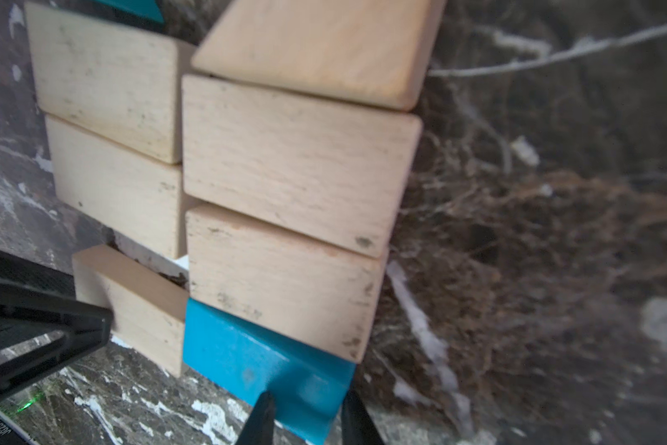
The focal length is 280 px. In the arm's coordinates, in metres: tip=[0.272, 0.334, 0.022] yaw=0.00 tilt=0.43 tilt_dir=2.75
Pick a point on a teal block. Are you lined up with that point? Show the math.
Teal block: at (254, 357)
Spot straight below the gripper: (307, 408)
Gap right in the image ≈ -0.016 m
Gap up in the image ≈ 0.019 m
Image right, in the arm's axes = (cos(yaw), sin(yaw)) = (cos(0.00), sin(0.00)) = (1.000, 0.000)
Image up, in the arm's axes = (-sin(yaw), cos(yaw)) = (0.000, 1.000)
Move = gap right * image right + gap up * image up = -0.016 * (1.000, 0.000) + 0.019 * (0.000, 1.000) = (-0.016, 0.019) m
Target = tip + move = (0.272, 0.334) + (-0.016, 0.019) = (0.256, 0.353) m
Distance to move = sqrt((-0.016)^2 + 0.019^2) = 0.025 m
Lined up (within 0.02 m)? 0.025 >= 0.02, so no
